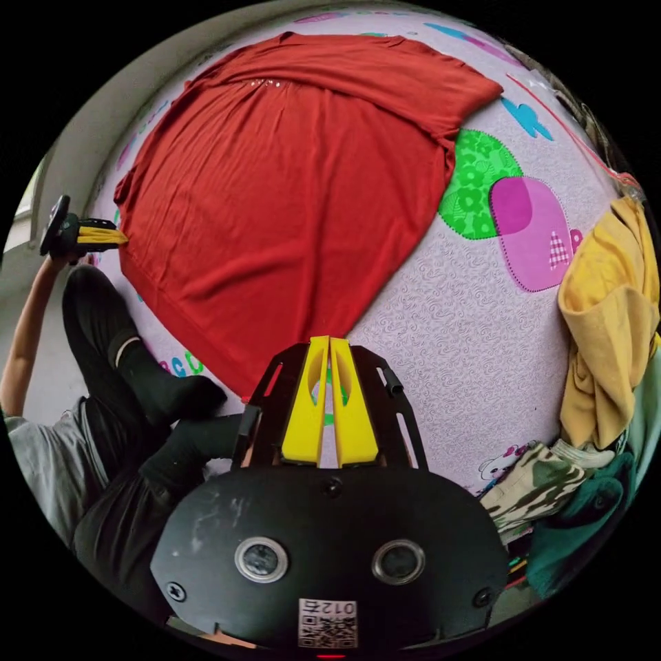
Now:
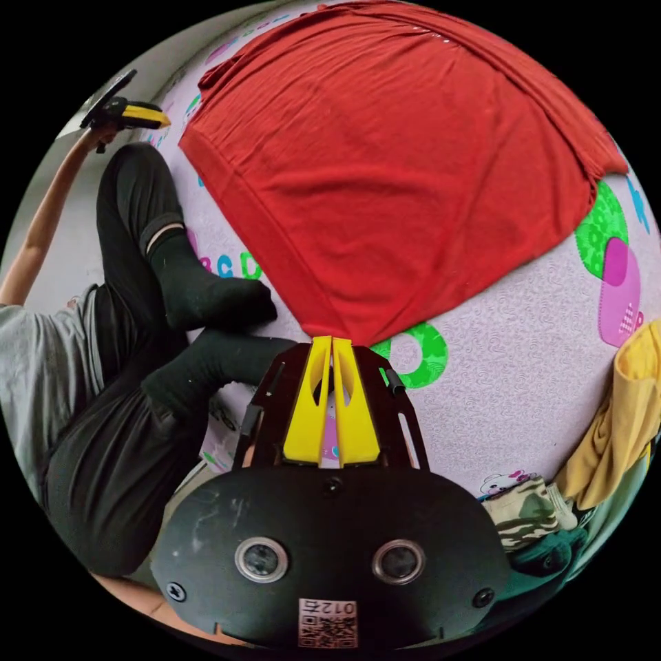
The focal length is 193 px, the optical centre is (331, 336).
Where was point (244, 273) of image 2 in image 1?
[192, 369]
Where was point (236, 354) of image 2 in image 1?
[204, 435]
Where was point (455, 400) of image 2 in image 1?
hidden
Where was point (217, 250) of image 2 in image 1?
[168, 353]
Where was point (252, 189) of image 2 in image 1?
[173, 301]
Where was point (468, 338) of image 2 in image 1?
hidden
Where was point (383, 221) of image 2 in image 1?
[261, 301]
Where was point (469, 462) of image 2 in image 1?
[447, 463]
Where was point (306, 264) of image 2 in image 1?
[226, 352]
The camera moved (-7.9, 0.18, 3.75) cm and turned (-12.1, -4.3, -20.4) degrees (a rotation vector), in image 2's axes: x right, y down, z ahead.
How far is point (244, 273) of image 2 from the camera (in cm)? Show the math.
Same point in image 1: (192, 369)
Lens distortion: too large to triangulate
Estimated depth ≈ 22.6 cm
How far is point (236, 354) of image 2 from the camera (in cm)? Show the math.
Same point in image 1: (204, 435)
Lens distortion: too large to triangulate
Estimated depth ≈ 21.0 cm
